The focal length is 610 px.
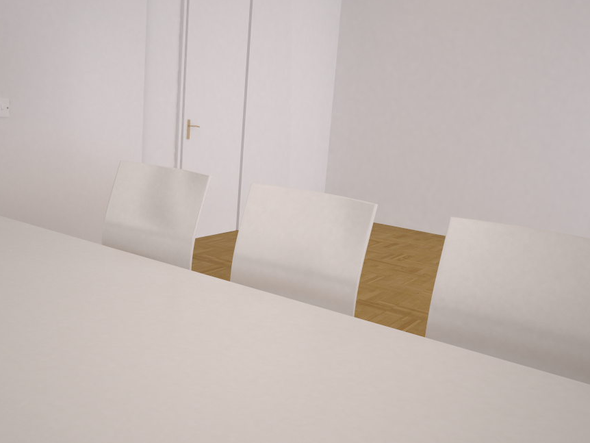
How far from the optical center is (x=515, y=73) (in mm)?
5714

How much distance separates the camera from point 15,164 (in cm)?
362

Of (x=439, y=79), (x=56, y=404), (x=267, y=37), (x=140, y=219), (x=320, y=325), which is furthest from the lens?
(x=439, y=79)

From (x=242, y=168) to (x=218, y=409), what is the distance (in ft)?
15.6

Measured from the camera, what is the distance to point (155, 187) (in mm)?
2331

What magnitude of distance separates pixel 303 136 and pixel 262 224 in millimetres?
4535

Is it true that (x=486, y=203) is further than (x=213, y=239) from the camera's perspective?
Yes

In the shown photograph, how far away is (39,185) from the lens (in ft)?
12.4

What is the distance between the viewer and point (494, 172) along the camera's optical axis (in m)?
5.93

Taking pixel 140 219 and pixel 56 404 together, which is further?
pixel 140 219

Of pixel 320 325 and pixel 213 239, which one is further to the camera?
pixel 213 239

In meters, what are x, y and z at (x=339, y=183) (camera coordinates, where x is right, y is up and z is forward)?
(0.50, 0.44, 6.91)

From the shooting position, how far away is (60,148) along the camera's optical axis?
3.85 meters

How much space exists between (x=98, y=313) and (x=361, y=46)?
18.9 feet

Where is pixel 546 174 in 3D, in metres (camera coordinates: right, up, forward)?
(2.35, 0.44, 5.66)

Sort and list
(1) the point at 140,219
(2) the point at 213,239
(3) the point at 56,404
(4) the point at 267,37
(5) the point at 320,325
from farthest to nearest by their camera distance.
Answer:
(4) the point at 267,37 > (2) the point at 213,239 > (1) the point at 140,219 > (5) the point at 320,325 > (3) the point at 56,404

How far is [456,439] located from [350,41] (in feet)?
20.2

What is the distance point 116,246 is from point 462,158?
4.47m

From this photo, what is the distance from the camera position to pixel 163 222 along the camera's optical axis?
2.27m

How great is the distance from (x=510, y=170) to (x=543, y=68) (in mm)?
983

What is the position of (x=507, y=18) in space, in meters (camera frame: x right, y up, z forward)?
(2.00, 1.91, 5.70)

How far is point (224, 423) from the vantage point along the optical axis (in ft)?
2.97

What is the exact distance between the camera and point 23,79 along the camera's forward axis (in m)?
3.57
